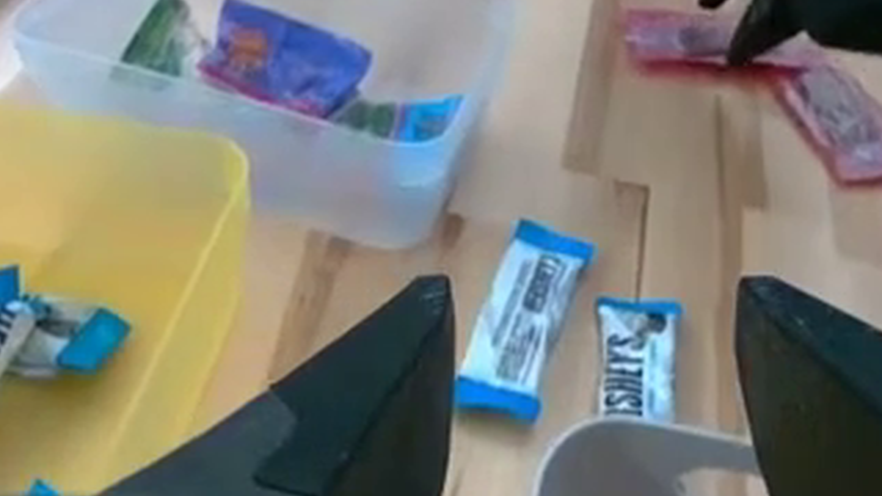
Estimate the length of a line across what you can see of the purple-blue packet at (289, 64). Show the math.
True size ≈ 7.0 cm
Edges: (215, 37), (358, 89)
Size in the image = √((358 - 215)² + (89 - 37)²) = 152 px
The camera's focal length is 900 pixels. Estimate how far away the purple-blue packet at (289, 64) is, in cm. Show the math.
Distance = focal length · true size / size in the image = 900 · 7.0 / 152 = 41.4 cm
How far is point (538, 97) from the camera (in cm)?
46.2
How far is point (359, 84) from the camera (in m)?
0.425
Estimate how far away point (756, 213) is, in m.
0.417
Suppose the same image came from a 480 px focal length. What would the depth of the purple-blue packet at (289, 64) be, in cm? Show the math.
Distance = focal length · true size / size in the image = 480 · 7.0 / 152 = 22.1 cm
